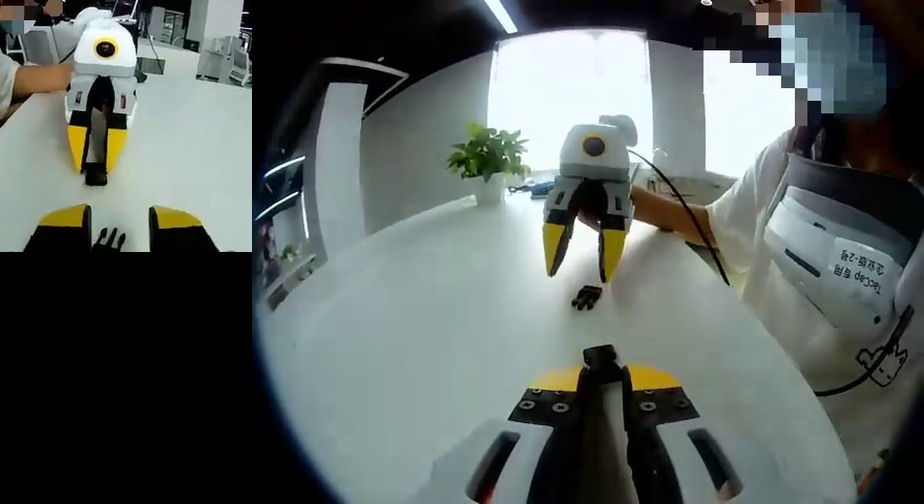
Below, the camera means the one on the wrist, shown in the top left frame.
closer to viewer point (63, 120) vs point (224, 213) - Point (224, 213)
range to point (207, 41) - 448.1 centimeters
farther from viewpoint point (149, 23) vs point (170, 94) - Point (149, 23)
